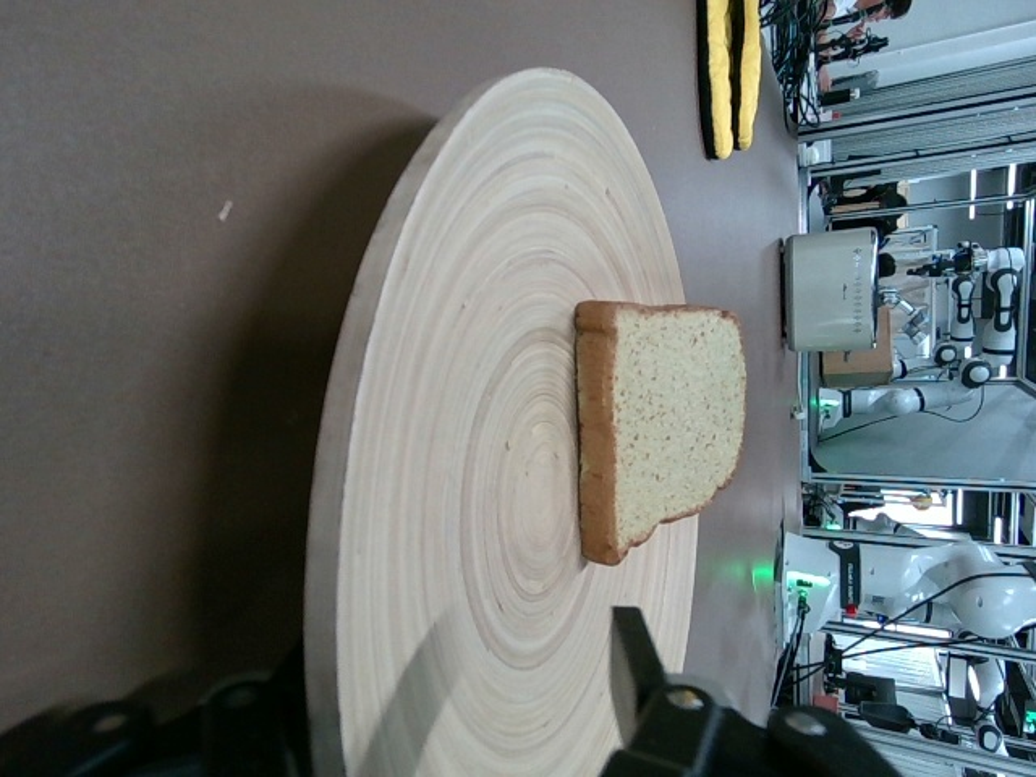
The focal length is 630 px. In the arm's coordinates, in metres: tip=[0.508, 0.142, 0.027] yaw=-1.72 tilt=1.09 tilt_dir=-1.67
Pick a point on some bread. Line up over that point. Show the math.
Bread: at (659, 371)
Going straight down, the gripper lands at: (437, 622)
Error right in the image ≈ 0.151 m
Error up in the image ≈ 0.066 m
Image right, in the arm's axes = (cos(yaw), sin(yaw)) = (cos(-1.72), sin(-1.72)) = (-0.149, -0.989)
Image up, in the arm's axes = (-sin(yaw), cos(yaw)) = (0.989, -0.149)
Move = error right · image right + error up · image up = 0.151 · (-0.149, -0.989) + 0.066 · (0.989, -0.149) = (0.043, -0.159) m
Target = tip + move = (0.508, 0.142) + (0.043, -0.159) = (0.551, -0.017) m
Length of the move = √(0.043² + (-0.159)²) = 0.165 m
Lined up already (within 0.02 m)? 0.165 ≥ 0.02, so no
